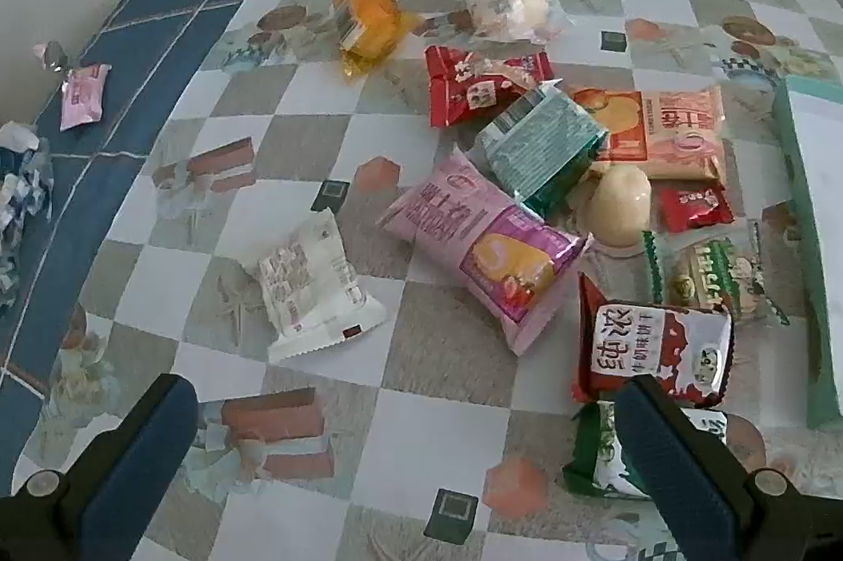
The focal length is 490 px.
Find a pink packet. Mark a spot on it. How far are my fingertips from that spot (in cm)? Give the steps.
Where the fingertips would meet: at (403, 365), depth ≈ 13.1 cm
Pink packet: at (515, 263), depth ≈ 22.8 cm
Ahead = object depth − fingertip depth = 22.8 − 13.1 = 9.7 cm
Right of the fingertips ≈ 5.3 cm
Down from the fingertips ≈ -2.2 cm
Straight-line distance = √(ahead² + right² + down²) = √(9.7² + 5.3² + (-2.2)²) = 11.3 cm
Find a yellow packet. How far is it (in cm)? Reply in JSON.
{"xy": [373, 21], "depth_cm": 34.3}
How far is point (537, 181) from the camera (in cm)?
25.4
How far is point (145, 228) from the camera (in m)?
0.339
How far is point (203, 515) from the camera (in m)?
0.221
